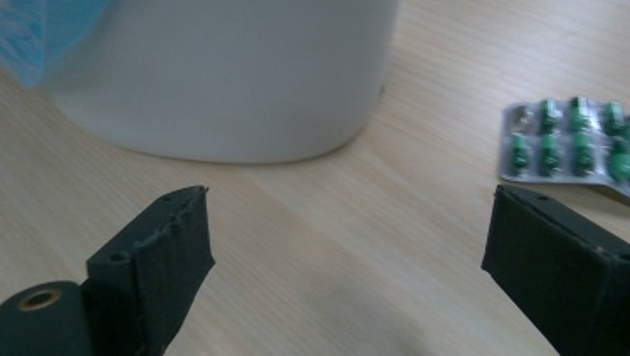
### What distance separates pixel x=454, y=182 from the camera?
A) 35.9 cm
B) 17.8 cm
B

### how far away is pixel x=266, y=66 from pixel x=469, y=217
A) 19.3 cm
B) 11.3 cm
B

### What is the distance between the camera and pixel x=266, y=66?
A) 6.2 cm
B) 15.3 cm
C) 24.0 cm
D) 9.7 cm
B

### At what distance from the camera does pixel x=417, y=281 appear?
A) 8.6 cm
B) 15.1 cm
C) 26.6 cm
B

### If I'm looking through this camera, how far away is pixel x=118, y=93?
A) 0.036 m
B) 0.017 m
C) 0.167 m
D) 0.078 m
C

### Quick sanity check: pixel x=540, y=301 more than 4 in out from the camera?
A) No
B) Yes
A

